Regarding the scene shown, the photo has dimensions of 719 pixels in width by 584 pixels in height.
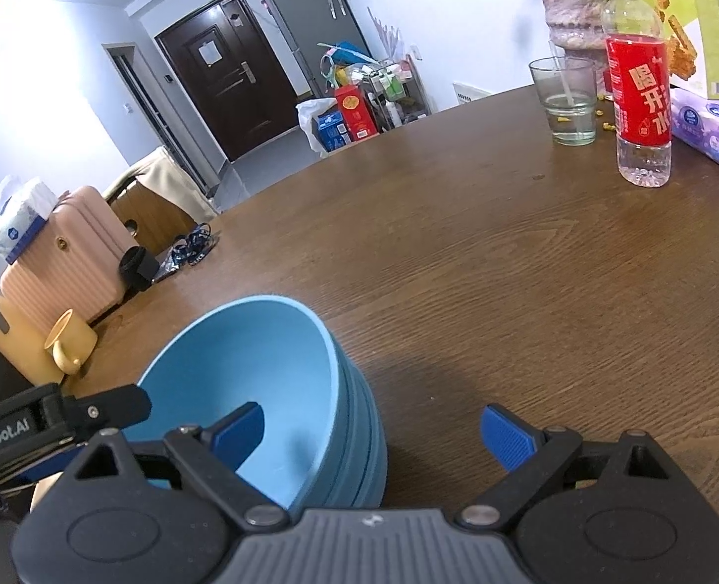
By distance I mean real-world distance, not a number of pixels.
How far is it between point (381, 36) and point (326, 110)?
0.666 m

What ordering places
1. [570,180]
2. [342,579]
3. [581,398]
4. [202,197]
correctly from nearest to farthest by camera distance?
[342,579] < [581,398] < [570,180] < [202,197]

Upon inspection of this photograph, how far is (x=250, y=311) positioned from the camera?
191 millimetres

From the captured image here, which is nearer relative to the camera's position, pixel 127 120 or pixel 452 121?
pixel 452 121

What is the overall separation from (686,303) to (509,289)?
151 millimetres

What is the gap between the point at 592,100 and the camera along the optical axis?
0.346 metres

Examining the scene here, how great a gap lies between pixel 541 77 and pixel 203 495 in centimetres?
50.1

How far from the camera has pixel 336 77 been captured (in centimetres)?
239.0

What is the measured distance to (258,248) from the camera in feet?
1.699

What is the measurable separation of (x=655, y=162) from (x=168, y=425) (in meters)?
0.469

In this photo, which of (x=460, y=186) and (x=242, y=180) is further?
(x=242, y=180)

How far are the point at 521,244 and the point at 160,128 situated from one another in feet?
13.682

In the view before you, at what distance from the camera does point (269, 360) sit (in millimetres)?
198

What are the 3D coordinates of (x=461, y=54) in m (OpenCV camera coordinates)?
(0.374, -0.918, 1.153)

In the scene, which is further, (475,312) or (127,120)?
(127,120)

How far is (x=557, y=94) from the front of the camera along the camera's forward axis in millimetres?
363

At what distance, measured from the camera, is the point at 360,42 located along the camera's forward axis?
2571 millimetres

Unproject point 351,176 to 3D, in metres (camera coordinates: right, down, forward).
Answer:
(-0.014, -0.183, 0.564)

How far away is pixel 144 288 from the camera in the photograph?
0.621 metres

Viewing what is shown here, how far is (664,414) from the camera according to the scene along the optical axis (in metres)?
0.157

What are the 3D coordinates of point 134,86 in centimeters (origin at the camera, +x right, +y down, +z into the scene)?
(-236.0, -219.7, 287.1)

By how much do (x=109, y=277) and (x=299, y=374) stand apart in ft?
1.992

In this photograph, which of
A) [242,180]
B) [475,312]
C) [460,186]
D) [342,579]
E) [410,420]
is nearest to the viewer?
[342,579]
